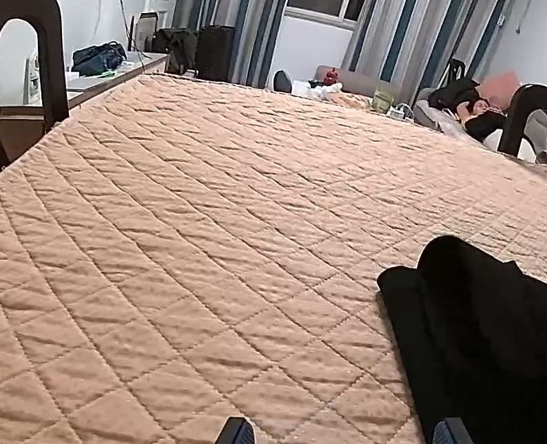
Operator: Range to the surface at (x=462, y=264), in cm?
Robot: 24.2
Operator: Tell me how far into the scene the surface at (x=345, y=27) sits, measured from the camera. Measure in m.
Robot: 3.969
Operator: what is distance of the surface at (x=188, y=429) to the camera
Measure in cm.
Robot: 14.6
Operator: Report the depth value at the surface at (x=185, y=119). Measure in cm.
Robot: 48.6
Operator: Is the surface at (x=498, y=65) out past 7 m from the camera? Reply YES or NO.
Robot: NO
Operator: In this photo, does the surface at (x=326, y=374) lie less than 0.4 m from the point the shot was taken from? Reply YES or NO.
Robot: YES
